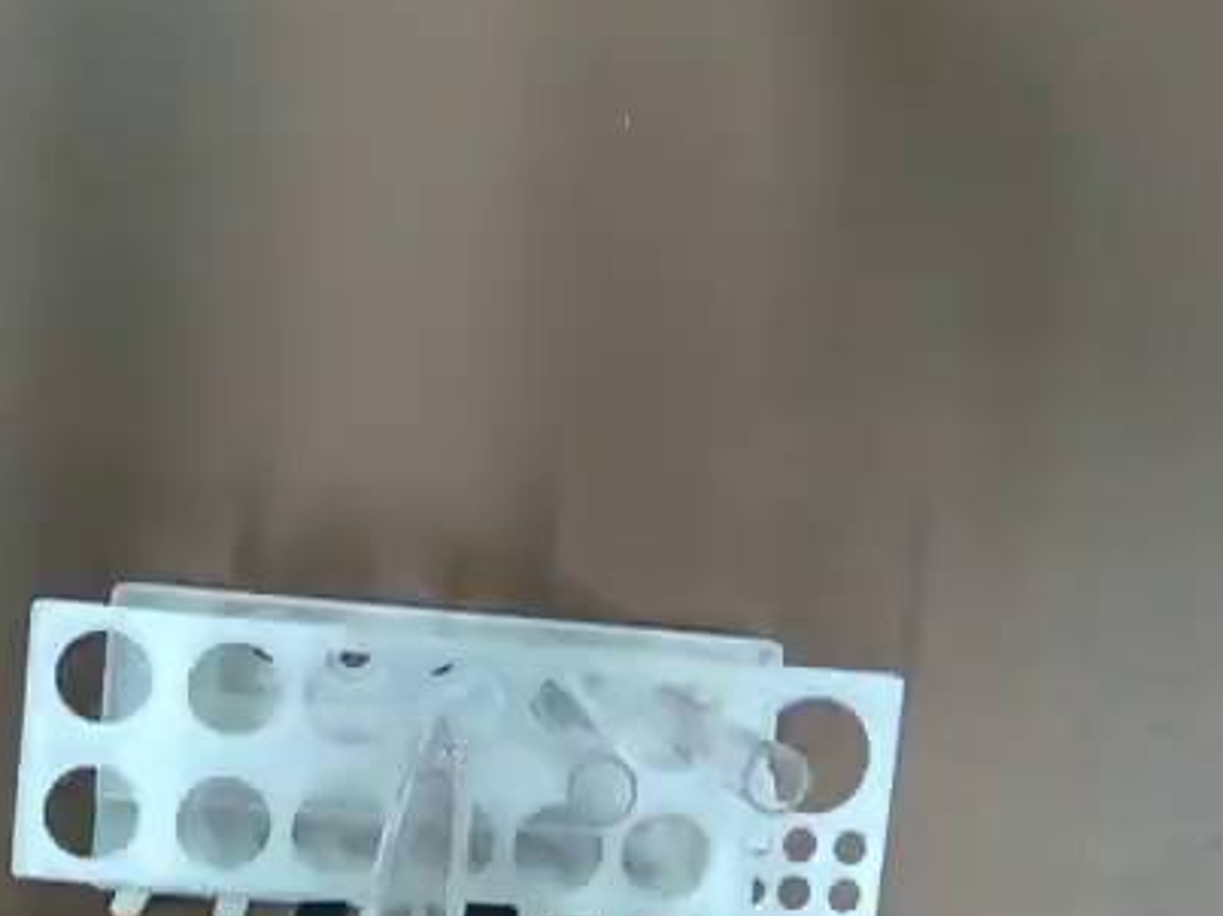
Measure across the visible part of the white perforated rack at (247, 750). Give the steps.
Physical span ≈ 22.1 cm
Opposite edges: (24, 740), (888, 817)
Span in pixels = √((888 − 24)² + (817 − 740)²) = 867 px
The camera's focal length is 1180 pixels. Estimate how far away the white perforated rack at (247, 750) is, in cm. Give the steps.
Depth = focal length × physical span / span in pixels = 1180 × 22.1 / 867 = 30.1 cm
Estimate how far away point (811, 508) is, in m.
0.400
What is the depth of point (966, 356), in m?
0.402
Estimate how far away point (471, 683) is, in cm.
26.5
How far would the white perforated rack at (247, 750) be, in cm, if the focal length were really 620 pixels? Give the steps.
Depth = focal length × physical span / span in pixels = 620 × 22.1 / 867 = 15.8 cm
